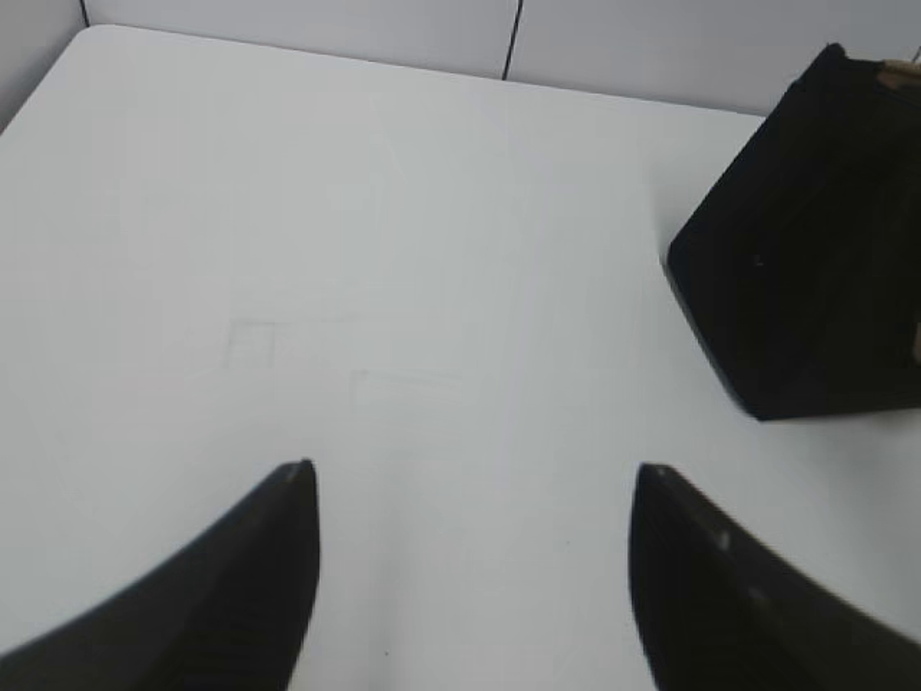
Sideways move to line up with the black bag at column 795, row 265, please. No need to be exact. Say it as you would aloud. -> right nineteen centimetres
